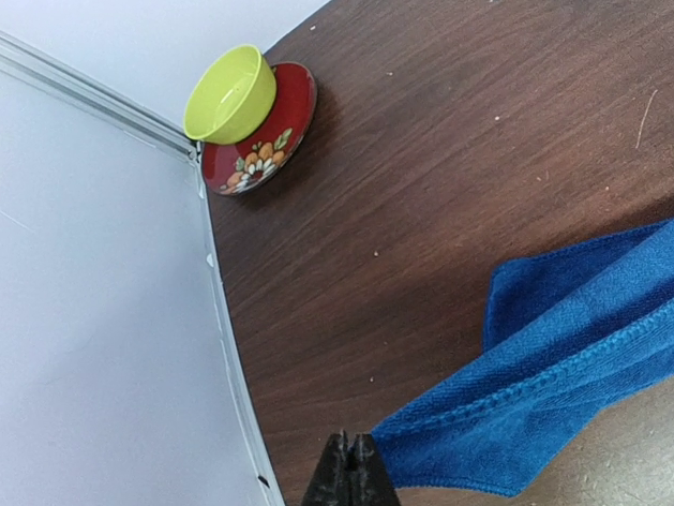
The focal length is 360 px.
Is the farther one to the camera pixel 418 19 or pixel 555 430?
pixel 418 19

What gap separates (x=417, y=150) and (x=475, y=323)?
0.130m

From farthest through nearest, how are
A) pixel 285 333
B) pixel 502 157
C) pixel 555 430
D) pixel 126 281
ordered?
pixel 126 281, pixel 285 333, pixel 502 157, pixel 555 430

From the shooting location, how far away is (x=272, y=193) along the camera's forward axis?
326 millimetres

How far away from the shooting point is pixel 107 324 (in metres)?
0.269

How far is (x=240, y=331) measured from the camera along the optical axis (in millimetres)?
304

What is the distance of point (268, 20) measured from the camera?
0.382 meters

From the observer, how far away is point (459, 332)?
0.205 meters

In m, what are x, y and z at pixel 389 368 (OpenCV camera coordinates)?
(0.034, 0.074, 0.223)

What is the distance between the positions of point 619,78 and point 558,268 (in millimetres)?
149

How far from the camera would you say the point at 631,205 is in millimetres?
163

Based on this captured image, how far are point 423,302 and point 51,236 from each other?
31.9 cm

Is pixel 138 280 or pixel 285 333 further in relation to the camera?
pixel 138 280

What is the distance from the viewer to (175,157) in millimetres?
467

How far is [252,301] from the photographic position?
30.4cm

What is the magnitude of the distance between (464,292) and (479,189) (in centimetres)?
6.8

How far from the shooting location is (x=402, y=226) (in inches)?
9.65

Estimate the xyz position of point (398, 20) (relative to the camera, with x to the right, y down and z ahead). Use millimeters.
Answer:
(58, -229, 302)

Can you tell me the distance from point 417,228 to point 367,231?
0.127ft

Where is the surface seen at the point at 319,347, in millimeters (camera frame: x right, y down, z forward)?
(-13, 69, 256)

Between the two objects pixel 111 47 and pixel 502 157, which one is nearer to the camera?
pixel 502 157

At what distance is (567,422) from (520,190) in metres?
0.141

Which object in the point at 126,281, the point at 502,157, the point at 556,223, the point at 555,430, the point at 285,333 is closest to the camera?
the point at 555,430
